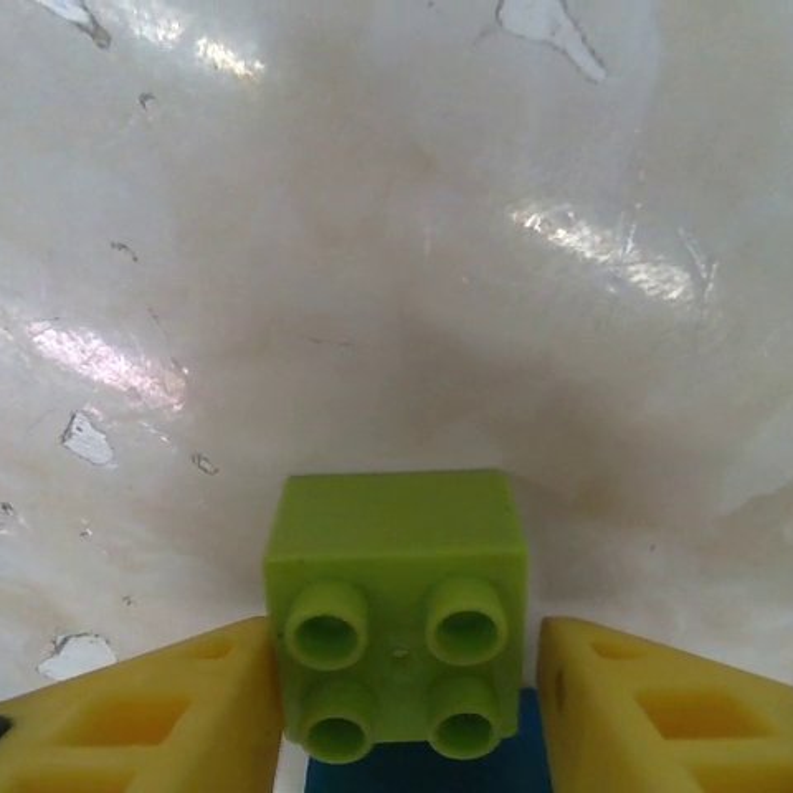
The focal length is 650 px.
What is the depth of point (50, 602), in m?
0.101
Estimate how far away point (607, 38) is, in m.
0.071
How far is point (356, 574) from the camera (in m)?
0.080
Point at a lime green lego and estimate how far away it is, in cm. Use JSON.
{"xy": [397, 579], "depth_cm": 8.0}
